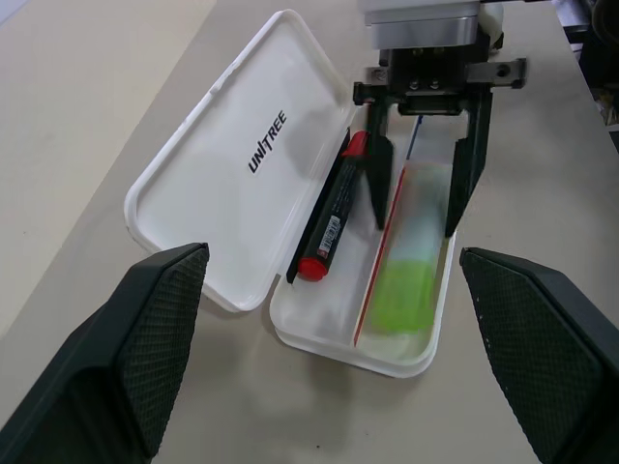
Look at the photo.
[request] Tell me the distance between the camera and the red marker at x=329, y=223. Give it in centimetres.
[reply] Around 22.6 centimetres.
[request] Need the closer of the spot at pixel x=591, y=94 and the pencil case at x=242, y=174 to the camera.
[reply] The pencil case at x=242, y=174.
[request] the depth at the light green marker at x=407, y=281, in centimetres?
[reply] Around 20.4 centimetres.
